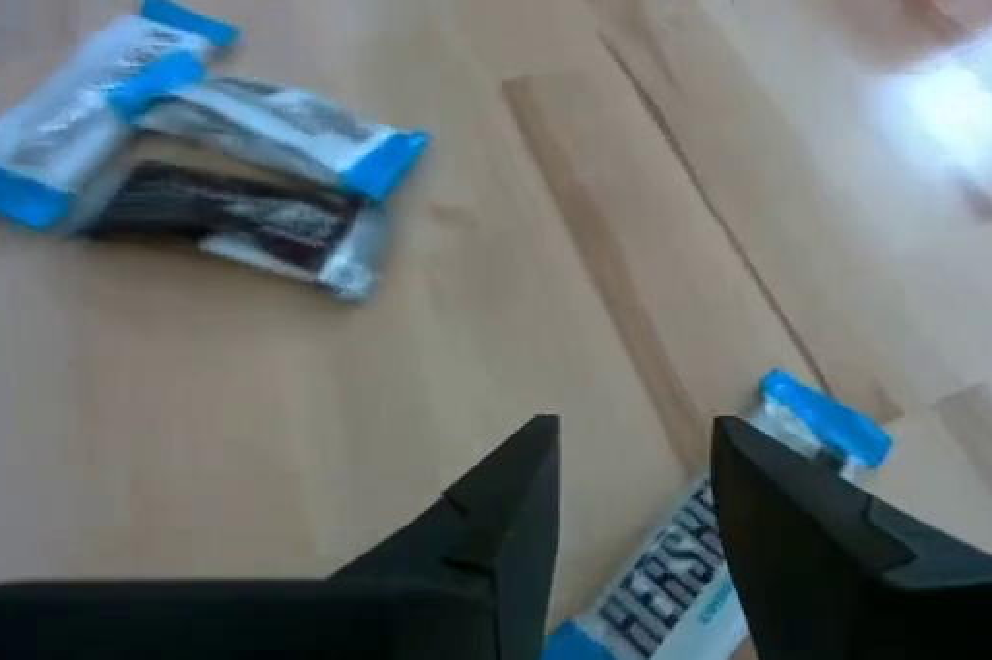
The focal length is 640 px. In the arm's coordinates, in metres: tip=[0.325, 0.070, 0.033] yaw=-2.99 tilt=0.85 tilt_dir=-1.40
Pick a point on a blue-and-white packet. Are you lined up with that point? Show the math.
Blue-and-white packet: pixel (45, 146)
Going straight down, the gripper lands at: (639, 513)
Error right in the image ~ -0.171 m
Error up in the image ~ 0.101 m
Image right, in the arm's axes = (cos(yaw), sin(yaw)) = (cos(-2.99), sin(-2.99)) = (-0.989, -0.151)
Image up, in the arm's axes = (-sin(yaw), cos(yaw)) = (0.151, -0.989)
Move = error right * image right + error up * image up = -0.171 * (-0.989, -0.151) + 0.101 * (0.151, -0.989) = (0.184, -0.074) m
Goal = tip + move = (0.325, 0.070) + (0.184, -0.074) = (0.509, -0.004) m
Length of the move = sqrt(0.184**2 + (-0.074)**2) = 0.198 m
Lined up (within 0.02 m)? 0.198 >= 0.02, so no
